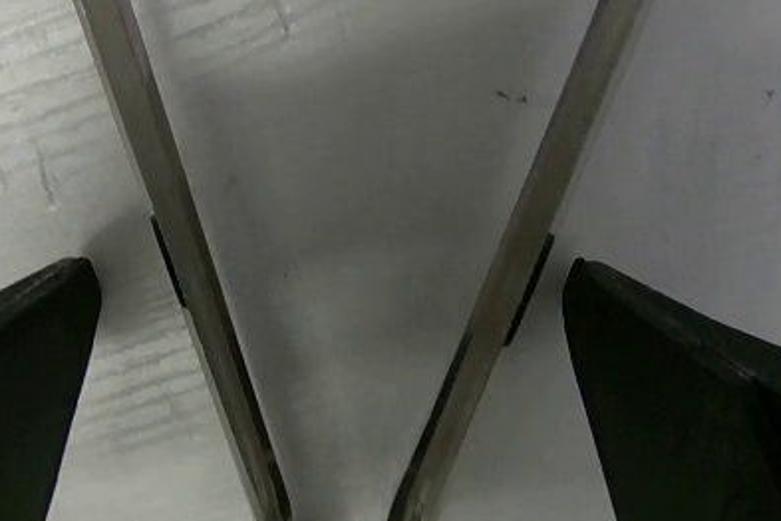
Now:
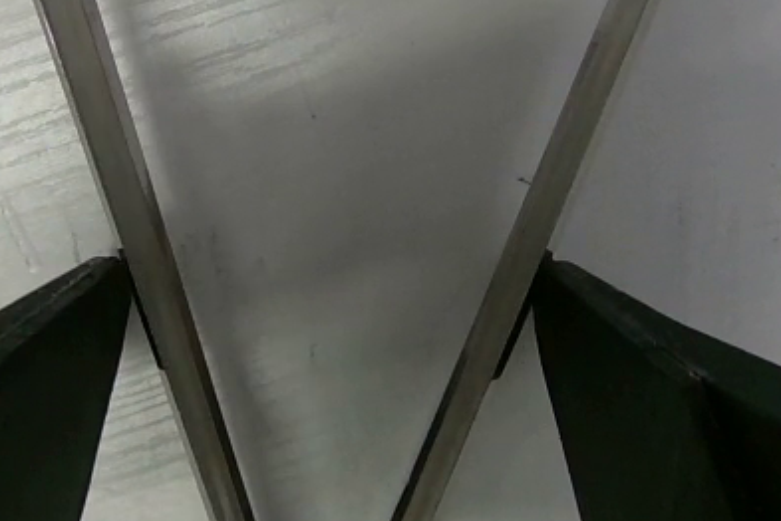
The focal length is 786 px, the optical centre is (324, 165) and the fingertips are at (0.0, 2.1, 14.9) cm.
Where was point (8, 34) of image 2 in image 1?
out of view
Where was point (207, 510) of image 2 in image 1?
[233, 450]
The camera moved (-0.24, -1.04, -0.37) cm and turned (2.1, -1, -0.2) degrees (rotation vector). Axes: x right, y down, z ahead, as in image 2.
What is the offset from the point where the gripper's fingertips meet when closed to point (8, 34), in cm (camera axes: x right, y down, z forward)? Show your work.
Match in image 1: out of view, so can't triangulate
Depth ≈ 14.3 cm
Right of the camera = (x − centre x) × depth / focal length = (8 − 324) × 14.3 / 786 = -5.7 cm
Down from the camera = (y − centre y) × depth / focal length = (34 − 165) × 14.3 / 786 = -2.4 cm
From the fingertips = (right, down, depth) − fingertips = (-5.7, -2.4, 14.3) − (0.0, 2.1, 14.9) = (-5.7, -4.5, -0.6) cm
Between the fingers? no
